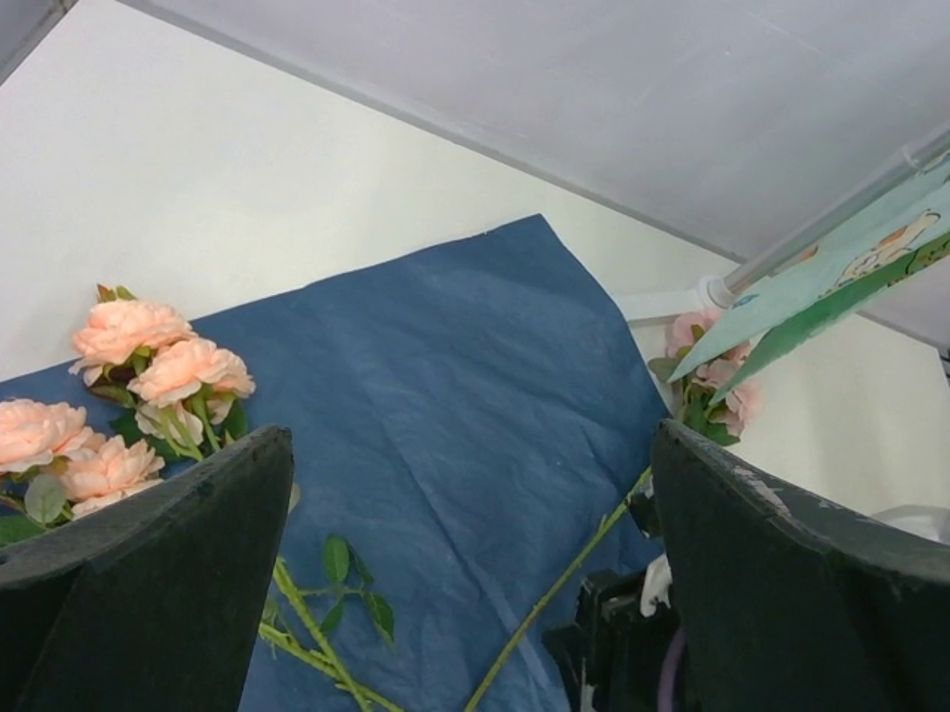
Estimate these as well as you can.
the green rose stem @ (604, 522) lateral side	right
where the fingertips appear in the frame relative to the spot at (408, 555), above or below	above
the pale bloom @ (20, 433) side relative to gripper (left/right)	left
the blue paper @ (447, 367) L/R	left
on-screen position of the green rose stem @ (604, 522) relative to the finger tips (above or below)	below
